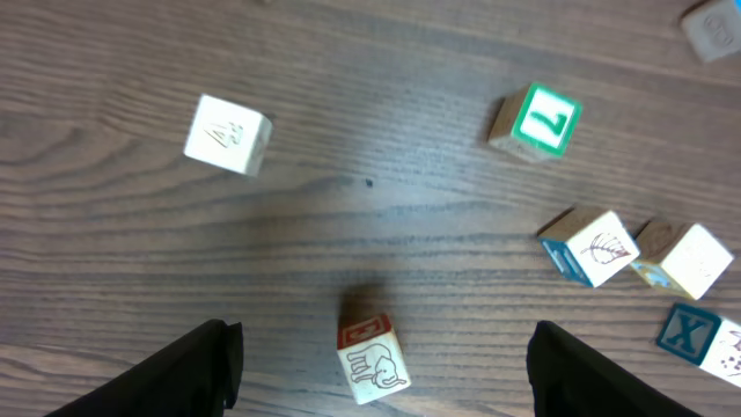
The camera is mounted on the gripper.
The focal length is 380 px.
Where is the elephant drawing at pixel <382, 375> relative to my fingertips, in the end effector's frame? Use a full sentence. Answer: The fingertips will meet the elephant drawing at pixel <382, 375> after a gripper-frame move of 0.2 inches right, 3.3 inches down and 2.4 inches forward.
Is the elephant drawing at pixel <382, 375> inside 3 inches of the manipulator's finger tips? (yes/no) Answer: No.
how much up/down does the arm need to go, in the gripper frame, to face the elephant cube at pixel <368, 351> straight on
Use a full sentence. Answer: In the tool frame, the elephant cube at pixel <368, 351>'s up/down displacement from the approach line is 2.8 inches down.
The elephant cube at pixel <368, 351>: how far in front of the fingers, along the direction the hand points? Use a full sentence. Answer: For the fingertips to be even with the elephant cube at pixel <368, 351>, the arm must advance 2.5 inches.
